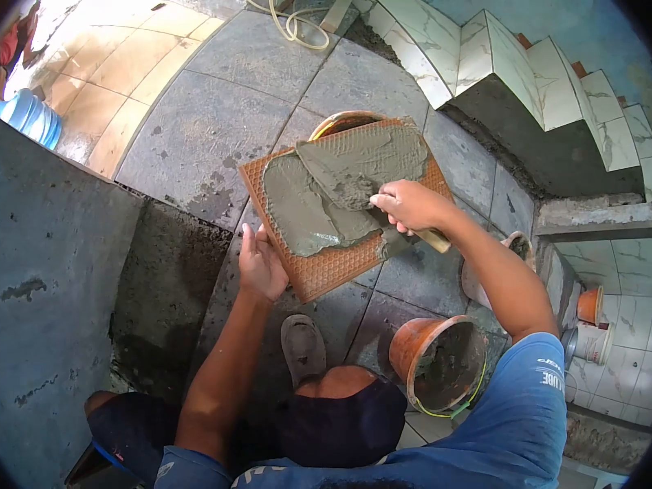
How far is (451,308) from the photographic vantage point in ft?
2.510

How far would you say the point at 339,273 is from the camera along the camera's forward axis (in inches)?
16.88

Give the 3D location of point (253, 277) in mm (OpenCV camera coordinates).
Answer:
(-107, 50, 360)

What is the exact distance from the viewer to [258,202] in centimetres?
40.2

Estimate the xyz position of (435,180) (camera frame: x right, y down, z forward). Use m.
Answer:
(0.240, -0.141, 0.500)

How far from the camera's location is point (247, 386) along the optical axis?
31.7cm

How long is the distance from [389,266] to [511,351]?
0.466 m

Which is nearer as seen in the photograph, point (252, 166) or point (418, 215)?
point (418, 215)

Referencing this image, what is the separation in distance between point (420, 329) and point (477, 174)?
2.131ft

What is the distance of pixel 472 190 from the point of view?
2.674ft

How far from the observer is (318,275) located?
419 millimetres

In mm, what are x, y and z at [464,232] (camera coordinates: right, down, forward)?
(179, -17, 289)

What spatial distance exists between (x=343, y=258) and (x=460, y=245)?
19.9 centimetres

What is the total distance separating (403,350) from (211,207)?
0.617 metres

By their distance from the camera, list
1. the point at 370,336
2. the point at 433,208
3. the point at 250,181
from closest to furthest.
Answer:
the point at 433,208, the point at 250,181, the point at 370,336

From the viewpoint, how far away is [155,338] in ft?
1.724

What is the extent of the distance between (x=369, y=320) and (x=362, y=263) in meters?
0.305

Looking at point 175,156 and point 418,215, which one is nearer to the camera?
point 418,215

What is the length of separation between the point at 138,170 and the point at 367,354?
83.2cm

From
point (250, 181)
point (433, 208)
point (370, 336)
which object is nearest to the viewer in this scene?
point (433, 208)

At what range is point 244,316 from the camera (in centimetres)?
34.6

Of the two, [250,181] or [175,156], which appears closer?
[250,181]

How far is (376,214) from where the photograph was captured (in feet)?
1.443
